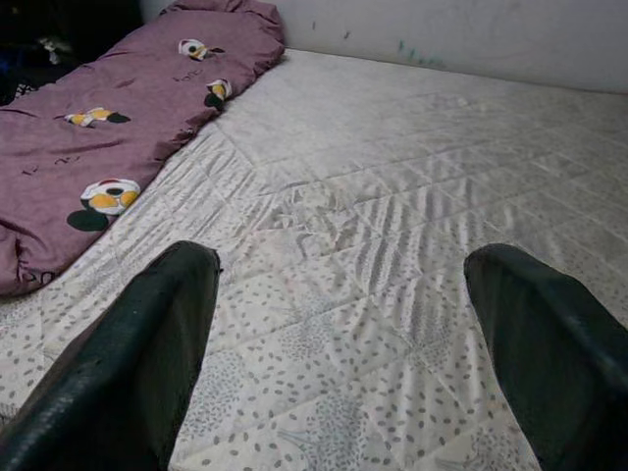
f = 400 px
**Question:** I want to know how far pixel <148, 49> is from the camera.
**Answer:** Roughly 117.5 cm.

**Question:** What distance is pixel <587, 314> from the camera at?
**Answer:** Its depth is about 6.7 cm.

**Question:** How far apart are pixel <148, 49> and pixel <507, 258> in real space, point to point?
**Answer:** I'd say 133.1 cm.

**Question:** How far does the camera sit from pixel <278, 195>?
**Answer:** Its depth is about 71.4 cm.

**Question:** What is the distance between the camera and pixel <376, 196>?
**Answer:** It's roughly 72.7 cm from the lens.

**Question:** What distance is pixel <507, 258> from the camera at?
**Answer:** That's 8.8 cm.

